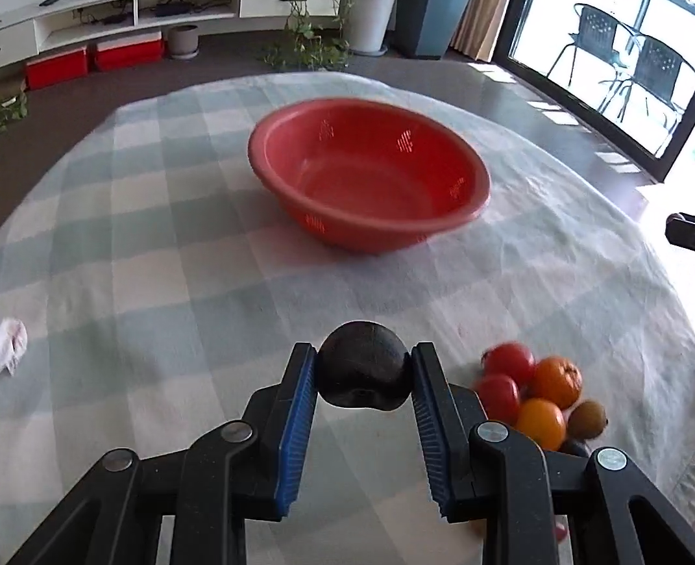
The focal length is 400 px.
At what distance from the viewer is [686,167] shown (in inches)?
66.09

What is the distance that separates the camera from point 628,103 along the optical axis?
1.821 meters

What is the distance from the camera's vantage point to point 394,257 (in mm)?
315

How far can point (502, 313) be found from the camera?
0.294 m

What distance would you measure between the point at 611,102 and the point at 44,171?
2923 mm

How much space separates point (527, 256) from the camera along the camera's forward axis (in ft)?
1.124

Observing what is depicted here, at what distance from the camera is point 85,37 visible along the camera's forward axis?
1.287m

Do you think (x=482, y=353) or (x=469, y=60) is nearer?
(x=482, y=353)

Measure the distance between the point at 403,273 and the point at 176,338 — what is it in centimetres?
17.1

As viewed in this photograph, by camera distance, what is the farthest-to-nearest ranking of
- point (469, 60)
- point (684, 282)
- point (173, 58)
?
point (469, 60)
point (173, 58)
point (684, 282)

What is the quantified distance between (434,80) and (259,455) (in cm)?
216.6

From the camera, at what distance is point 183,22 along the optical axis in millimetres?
1481

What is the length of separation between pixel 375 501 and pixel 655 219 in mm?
1819

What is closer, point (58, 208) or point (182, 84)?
point (58, 208)

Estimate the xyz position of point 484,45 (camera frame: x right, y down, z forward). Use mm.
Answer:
(896, -1544, 2192)

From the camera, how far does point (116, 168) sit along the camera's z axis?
33.7 cm

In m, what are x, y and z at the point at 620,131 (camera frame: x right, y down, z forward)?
(1.569, -0.841, 1.790)

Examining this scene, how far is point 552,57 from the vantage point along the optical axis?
7.082 ft

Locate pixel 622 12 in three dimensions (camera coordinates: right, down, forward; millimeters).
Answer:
(1674, -1611, 1583)

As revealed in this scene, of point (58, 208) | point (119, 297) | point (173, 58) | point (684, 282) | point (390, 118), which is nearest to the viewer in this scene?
point (119, 297)

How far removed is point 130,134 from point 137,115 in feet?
0.154

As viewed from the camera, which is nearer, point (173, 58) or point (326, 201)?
point (326, 201)

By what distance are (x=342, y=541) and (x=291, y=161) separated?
1.010 feet
